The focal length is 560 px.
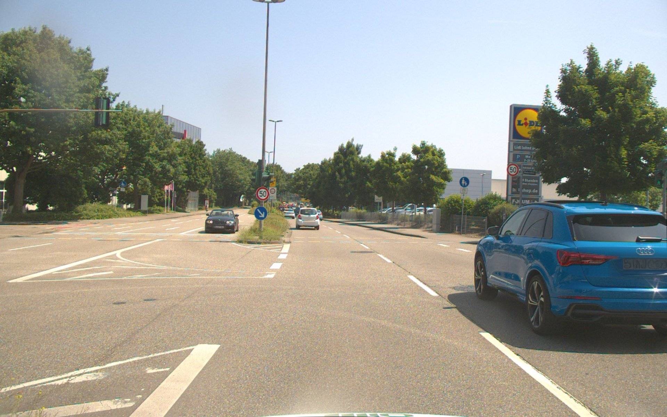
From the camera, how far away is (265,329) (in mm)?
6961

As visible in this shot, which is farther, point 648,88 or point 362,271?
point 648,88

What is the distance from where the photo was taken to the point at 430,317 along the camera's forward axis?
774 centimetres

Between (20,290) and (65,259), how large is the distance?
5935mm

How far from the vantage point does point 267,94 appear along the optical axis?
24957 mm

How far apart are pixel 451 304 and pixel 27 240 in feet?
69.4

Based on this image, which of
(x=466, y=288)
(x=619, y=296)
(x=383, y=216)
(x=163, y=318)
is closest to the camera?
(x=619, y=296)

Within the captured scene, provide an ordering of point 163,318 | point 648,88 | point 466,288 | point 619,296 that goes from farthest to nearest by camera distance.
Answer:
point 648,88 > point 466,288 > point 163,318 > point 619,296

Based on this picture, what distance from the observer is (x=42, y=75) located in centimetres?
4496

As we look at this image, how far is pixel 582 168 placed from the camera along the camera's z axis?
25124mm

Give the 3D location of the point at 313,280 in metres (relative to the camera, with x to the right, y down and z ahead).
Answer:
(-0.52, 1.49, 11.61)

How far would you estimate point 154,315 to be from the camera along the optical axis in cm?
787

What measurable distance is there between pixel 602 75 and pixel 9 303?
25.5 m

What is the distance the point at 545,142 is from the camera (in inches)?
1029

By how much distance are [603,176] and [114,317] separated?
2267cm

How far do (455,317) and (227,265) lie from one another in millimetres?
8207

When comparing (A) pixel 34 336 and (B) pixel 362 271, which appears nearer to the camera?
(A) pixel 34 336

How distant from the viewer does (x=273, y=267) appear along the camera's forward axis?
14.2 m

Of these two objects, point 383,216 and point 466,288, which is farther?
point 383,216

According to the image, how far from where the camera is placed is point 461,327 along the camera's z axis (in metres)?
7.11

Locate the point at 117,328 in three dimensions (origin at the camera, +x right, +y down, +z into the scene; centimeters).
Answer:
(-276, 147, 699)

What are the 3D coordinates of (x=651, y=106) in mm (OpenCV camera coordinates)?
(14183, -4284, 25440)

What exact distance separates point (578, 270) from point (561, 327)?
0.68m
